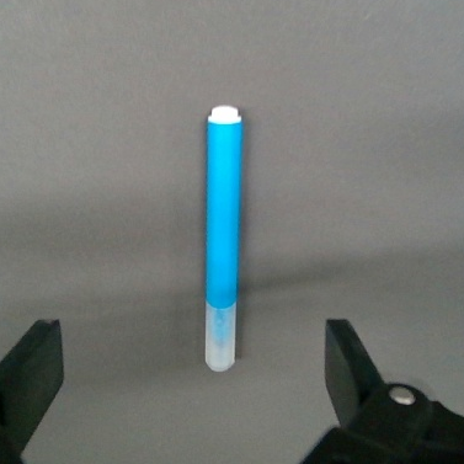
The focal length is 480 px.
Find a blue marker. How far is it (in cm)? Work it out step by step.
Location: (224, 128)
Edge pixels: (207, 238), (238, 238)
Span in pixels = 238 - 207 = 31 px
Physical span ≈ 1.5 cm
Depth = focal length · physical span / span in pixels = 480 · 1.5 / 31 = 23.2 cm
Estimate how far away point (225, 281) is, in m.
0.237
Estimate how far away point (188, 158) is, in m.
0.231
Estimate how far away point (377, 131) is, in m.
0.224
